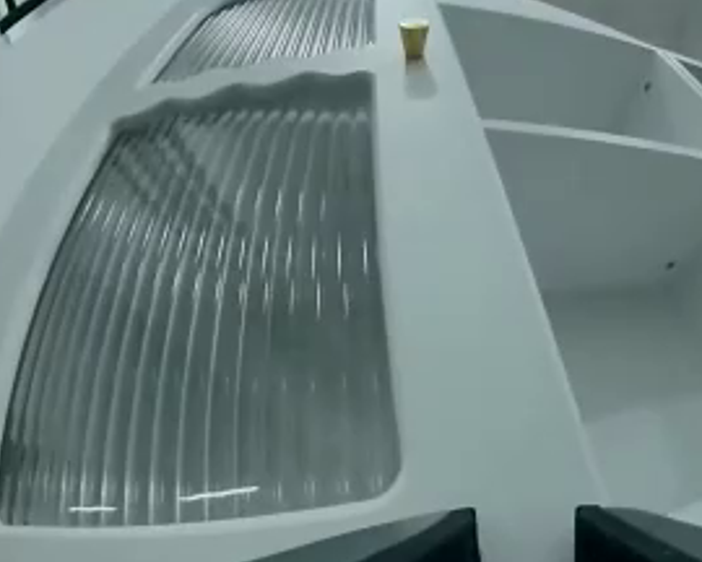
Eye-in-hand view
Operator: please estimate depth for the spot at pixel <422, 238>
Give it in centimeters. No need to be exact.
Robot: 15
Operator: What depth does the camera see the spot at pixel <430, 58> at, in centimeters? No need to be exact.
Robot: 22
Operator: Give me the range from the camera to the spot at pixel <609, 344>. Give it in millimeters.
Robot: 424
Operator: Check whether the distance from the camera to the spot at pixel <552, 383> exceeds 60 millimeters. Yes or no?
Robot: Yes
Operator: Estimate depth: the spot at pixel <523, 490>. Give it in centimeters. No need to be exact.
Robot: 10
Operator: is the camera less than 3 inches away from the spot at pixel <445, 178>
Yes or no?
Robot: No
